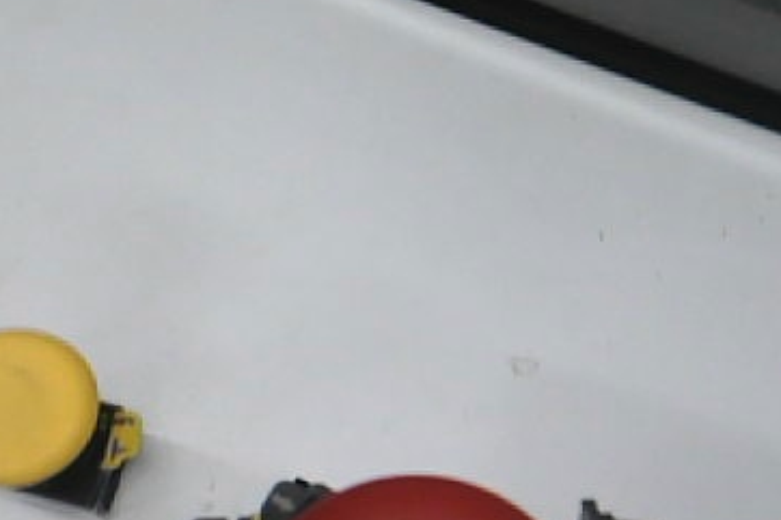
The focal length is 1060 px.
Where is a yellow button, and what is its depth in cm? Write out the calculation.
Position in the image: (11, 402)
Edges: (11, 331), (11, 486)
Size in the image = 486 - 331 = 155 px
Real size ≈ 3.6 cm
Distance from the camera = focal length × real size / size in the image = 1060 × 3.6 / 155 = 24.6 cm
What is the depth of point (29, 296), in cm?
32.6
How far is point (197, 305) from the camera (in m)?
0.331
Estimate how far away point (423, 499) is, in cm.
11.2
